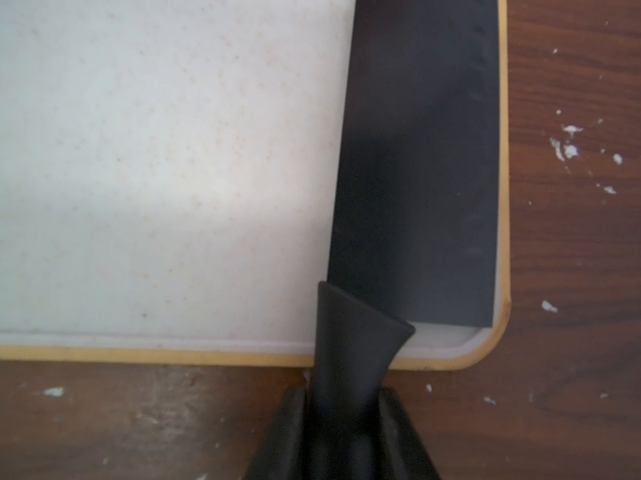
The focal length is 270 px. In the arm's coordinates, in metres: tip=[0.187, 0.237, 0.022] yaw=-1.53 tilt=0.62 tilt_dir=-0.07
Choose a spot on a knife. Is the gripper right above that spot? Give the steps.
Knife: pixel (417, 165)
Going straight down, the gripper lands at: (327, 394)
Error right in the image ≈ 0.036 m
Error up in the image ≈ 0.081 m
Image right, in the arm's axes = (cos(yaw), sin(yaw)) = (cos(-1.53), sin(-1.53)) = (0.041, -0.999)
Image up, in the arm's axes = (-sin(yaw), cos(yaw)) = (0.999, 0.041)
Move = error right × image right + error up × image up = 0.036 × (0.041, -0.999) + 0.081 × (0.999, 0.041) = (0.082, -0.033) m
Target = tip + move = (0.187, 0.237) + (0.082, -0.033) = (0.269, 0.204) m
Length of the move = √(0.082² + (-0.033)²) = 0.088 m
Lined up (within 0.02 m)? 0.088 ≥ 0.02, so no
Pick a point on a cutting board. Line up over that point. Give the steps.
Cutting board: pixel (123, 165)
Going straight down, the gripper lands at: (327, 394)
Error right in the image ≈ -0.079 m
Error up in the image ≈ 0.077 m
Image right, in the arm's axes = (cos(yaw), sin(yaw)) = (cos(-1.53), sin(-1.53)) = (0.041, -0.999)
Image up, in the arm's axes = (-sin(yaw), cos(yaw)) = (0.999, 0.041)
Move = error right × image right + error up × image up = -0.079 × (0.041, -0.999) + 0.077 × (0.999, 0.041) = (0.074, 0.082) m
Target = tip + move = (0.187, 0.237) + (0.074, 0.082) = (0.261, 0.319) m
Length of the move = √(0.074² + 0.082²) = 0.110 m
Lined up to begin with (within 0.02 m)? 0.110 ≥ 0.02, so no
